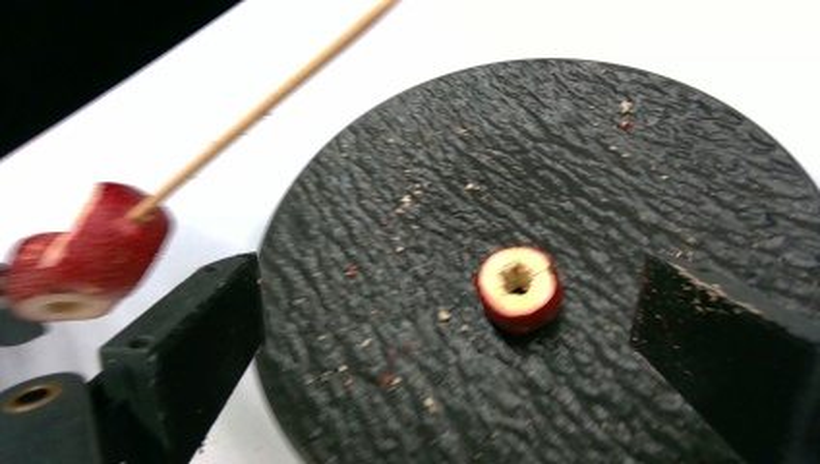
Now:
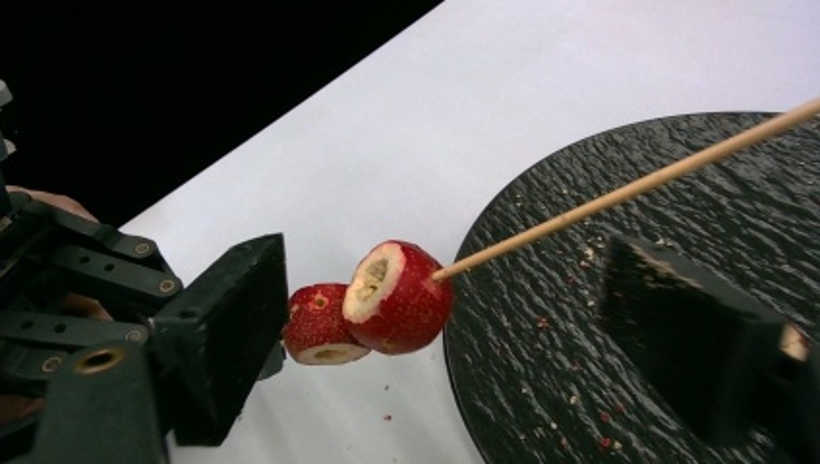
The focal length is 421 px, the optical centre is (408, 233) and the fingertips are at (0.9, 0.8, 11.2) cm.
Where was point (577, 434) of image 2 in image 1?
[362, 374]
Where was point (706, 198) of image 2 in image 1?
[515, 142]
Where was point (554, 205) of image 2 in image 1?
[378, 155]
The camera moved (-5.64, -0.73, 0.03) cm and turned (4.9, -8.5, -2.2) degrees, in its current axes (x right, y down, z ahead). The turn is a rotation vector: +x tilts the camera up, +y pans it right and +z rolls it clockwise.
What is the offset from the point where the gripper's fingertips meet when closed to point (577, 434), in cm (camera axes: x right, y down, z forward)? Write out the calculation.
In image 1: (362, 374)
Lens distortion: small
Without the rotation = (362, 374) rotated by (-4.9, 8.5, 2.2) degrees = (418, 414)
Parallax in x = 418 - 577 = -159 px
Pixels from centre = 418 - 408 = 10 px
Depth = (focal length * move right - pixels from centre * move ahead) / parallax = (421 * (-5.64) - 10 * 0.03) / (-159) = (-2374.44 - 0.3) / (-159) = -2374.74 / (-159) = 14.9 cm
Right of the camera = (x - centre x) * depth / focal length = (577 - 408) * 14.9 / 421 = 6.0 cm
Down from the camera = (y - centre y) * depth / focal length = (434 - 233) * 14.9 / 421 = 7.1 cm
Offset = (right, down, depth) - fingertips = (6.0, 7.1, 14.9) - (0.9, 0.8, 11.2) = (5.1, 6.3, 3.7) cm
Between the fingers? no
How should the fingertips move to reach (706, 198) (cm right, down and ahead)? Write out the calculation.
In image 1: (515, 142)
Lens distortion: small
Without the rotation = (515, 142) rotated by (-4.9, 8.5, 2.2) degrees = (585, 181)
Parallax in x = 585 - 706 = -121 px
Pixels from centre = 585 - 408 = 177 px
Depth = (focal length * move right - pixels from centre * move ahead) / parallax = (421 * (-5.64) - 177 * 0.03) / (-121) = (-2374.44 - 5.31) / (-121) = -2379.75 / (-121) = 19.7 cm
Right of the camera ≈ 14.1 cm
Down from the camera ≈ -1.7 cm
Offset = (right, down, depth) - fingertips = (14.1, -1.7, 19.7) - (0.9, 0.8, 11.2) = (13.2, -2.5, 8.5) cm
Between the fingers? no
